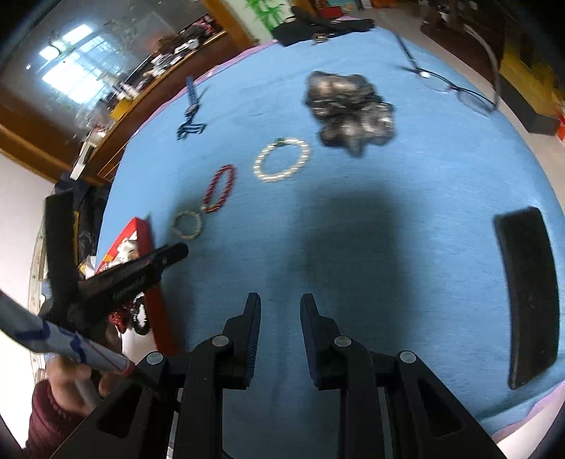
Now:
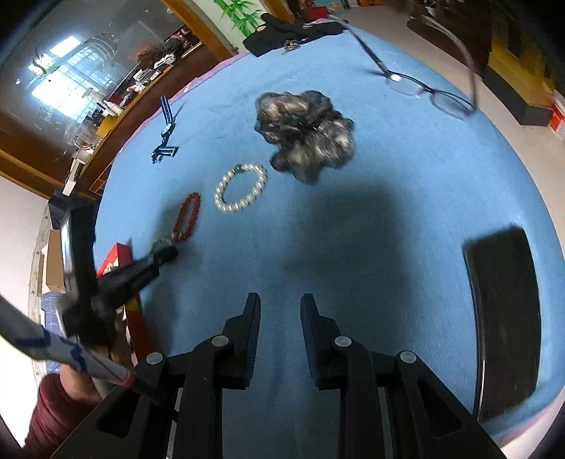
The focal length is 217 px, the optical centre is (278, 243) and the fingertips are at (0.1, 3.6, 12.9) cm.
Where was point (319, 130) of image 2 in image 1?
[364, 110]
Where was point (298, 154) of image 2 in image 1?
[348, 128]
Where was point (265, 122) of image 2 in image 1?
[314, 98]
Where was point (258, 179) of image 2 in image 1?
[302, 152]
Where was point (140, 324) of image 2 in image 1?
[160, 309]
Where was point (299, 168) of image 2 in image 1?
[350, 141]
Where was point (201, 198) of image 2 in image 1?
[236, 170]
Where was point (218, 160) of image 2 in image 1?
[254, 135]
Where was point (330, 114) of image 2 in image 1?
[374, 97]
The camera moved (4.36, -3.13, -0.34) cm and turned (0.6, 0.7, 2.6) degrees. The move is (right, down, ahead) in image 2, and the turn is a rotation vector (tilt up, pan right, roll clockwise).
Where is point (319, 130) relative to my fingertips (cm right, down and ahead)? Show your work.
Same point in image 1: (364, 110)
Lens distortion: too large to triangulate
Depth by eye ≈ 18.6 cm
Right of the camera ≈ 3.9 cm
Down from the camera ≈ -10.9 cm
Offset = (right, down, depth) - fingertips = (3.9, -10.9, 18.6) - (0.1, 3.6, 12.9) = (3.8, -14.5, 5.7) cm
Between the fingers? no
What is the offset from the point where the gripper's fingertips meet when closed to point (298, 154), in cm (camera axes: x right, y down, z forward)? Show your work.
Same point in image 1: (348, 128)
Lens distortion: too large to triangulate
Depth by eye ≈ 18.8 cm
Right of the camera ≈ 1.8 cm
Down from the camera ≈ -8.3 cm
Offset = (right, down, depth) - fingertips = (1.8, -8.3, 18.8) - (0.1, 3.6, 12.9) = (1.7, -11.9, 5.9) cm
Between the fingers? no
